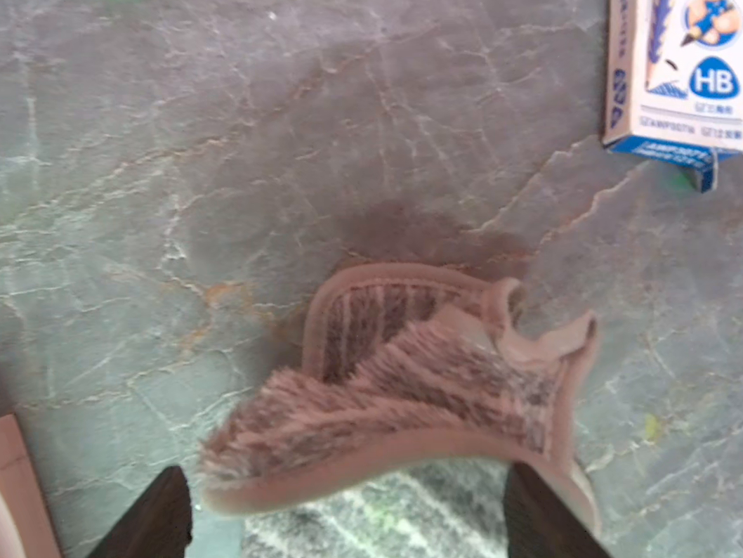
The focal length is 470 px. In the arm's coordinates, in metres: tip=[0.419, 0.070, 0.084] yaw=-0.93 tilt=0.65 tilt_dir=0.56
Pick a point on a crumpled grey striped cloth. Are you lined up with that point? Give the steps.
Crumpled grey striped cloth: pixel (394, 398)
Where the gripper would land if lowered vertically: (342, 470)
Error right in the image ≈ 0.014 m
Error up in the image ≈ 0.014 m
Image right, in the arm's axes = (cos(yaw), sin(yaw)) = (cos(-0.93), sin(-0.93)) = (0.598, -0.802)
Image up, in the arm's axes = (-sin(yaw), cos(yaw)) = (0.802, 0.598)
Move = error right × image right + error up × image up = 0.014 × (0.598, -0.802) + 0.014 × (0.802, 0.598) = (0.020, -0.003) m
New position = tip + move = (0.419, 0.070) + (0.020, -0.003) = (0.439, 0.067) m
Distance to move = √(0.020² + (-0.003)²) = 0.02022 m
Lined up (within 0.02 m)? 0.02022 ≥ 0.02, so no
